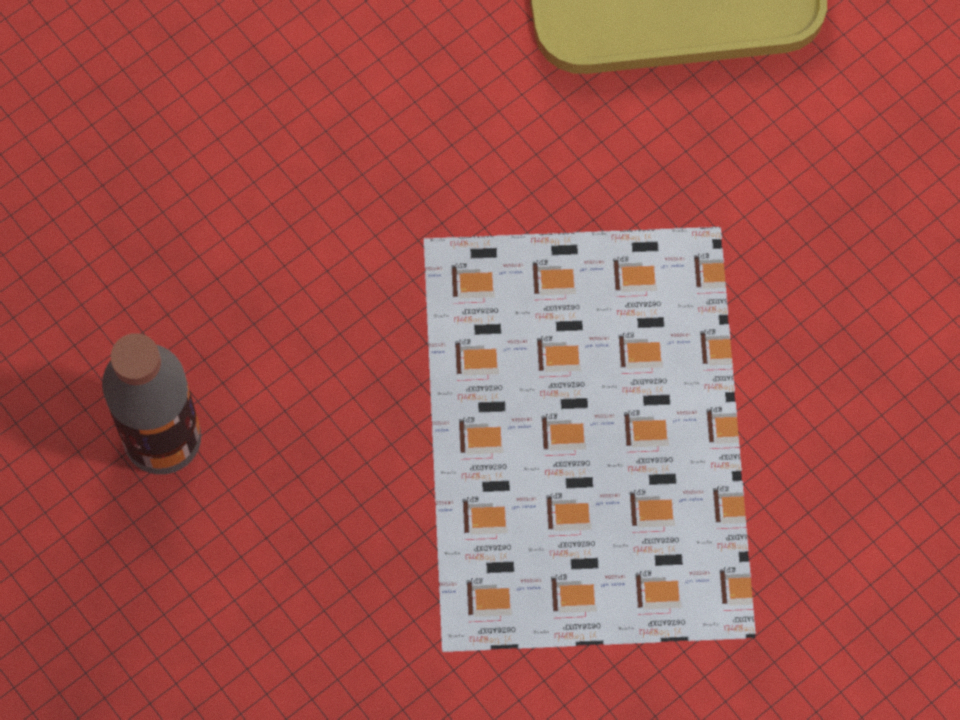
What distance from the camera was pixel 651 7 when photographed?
1874 mm

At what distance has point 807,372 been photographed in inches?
70.31

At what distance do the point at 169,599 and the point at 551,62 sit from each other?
47.6cm

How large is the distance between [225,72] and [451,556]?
0.40 metres

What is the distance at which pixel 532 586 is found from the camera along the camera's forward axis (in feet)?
5.68

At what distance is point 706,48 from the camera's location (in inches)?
72.84

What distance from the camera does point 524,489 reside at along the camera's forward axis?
1755 millimetres

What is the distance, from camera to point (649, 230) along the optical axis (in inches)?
71.62

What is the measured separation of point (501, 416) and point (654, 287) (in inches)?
5.67

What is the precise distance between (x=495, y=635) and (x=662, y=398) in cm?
20.4

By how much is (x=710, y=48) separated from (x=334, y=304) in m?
0.33

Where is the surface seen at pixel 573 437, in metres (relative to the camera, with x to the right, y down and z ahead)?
(0.064, 0.053, 1.768)

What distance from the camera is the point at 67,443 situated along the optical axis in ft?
5.78

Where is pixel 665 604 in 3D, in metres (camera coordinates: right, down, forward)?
(0.125, 0.164, 1.730)

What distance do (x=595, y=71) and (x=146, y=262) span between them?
1.150 feet

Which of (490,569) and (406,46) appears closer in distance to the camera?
(490,569)

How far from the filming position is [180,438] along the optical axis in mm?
1702

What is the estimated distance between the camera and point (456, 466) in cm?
176.0

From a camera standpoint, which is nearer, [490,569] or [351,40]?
[490,569]

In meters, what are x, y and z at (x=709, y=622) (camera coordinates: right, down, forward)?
(0.154, 0.176, 1.726)
